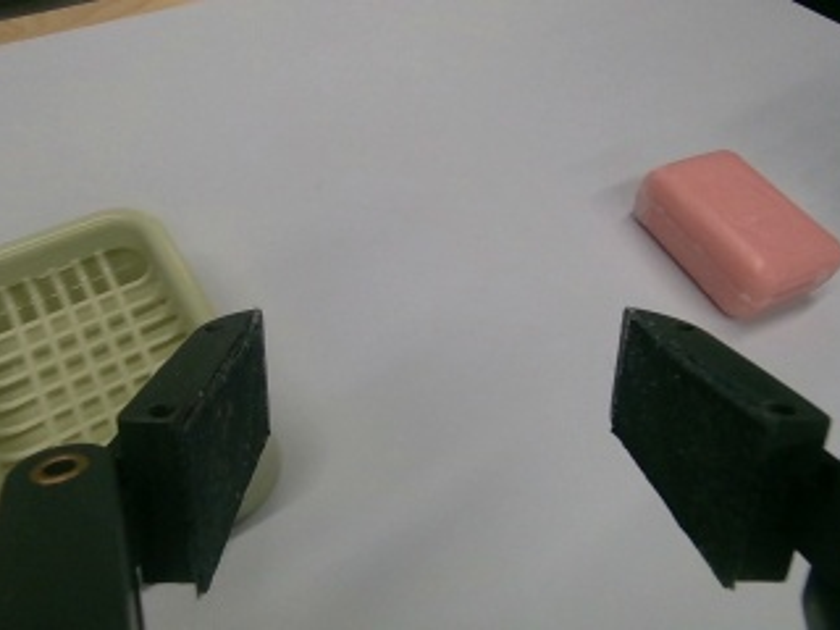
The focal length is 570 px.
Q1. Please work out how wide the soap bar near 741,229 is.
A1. 0.08 metres.

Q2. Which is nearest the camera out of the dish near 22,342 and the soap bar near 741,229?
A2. The dish.

